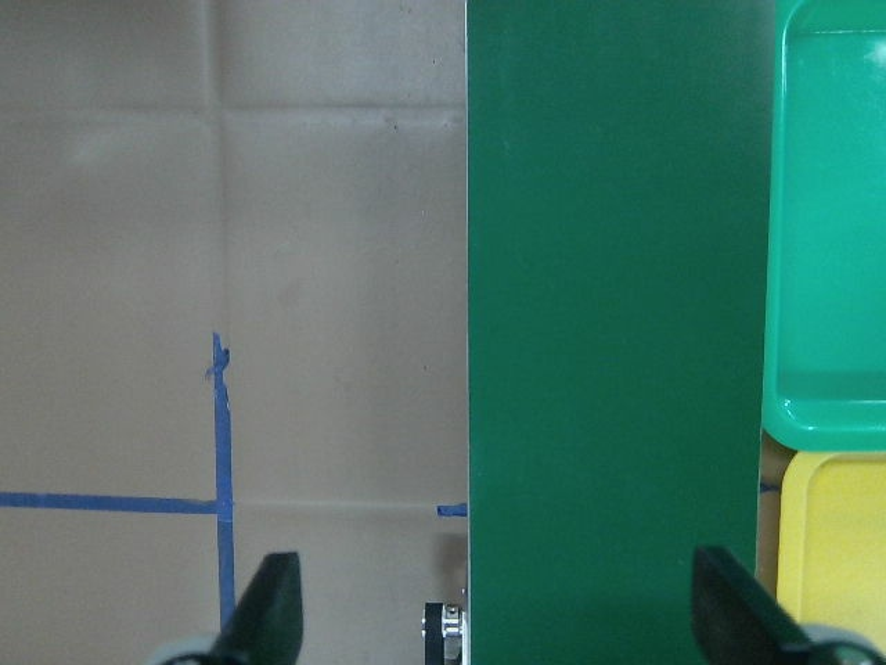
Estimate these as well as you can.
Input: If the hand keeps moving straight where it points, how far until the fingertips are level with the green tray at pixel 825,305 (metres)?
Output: 0.228
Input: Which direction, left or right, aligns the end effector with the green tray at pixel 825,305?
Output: right
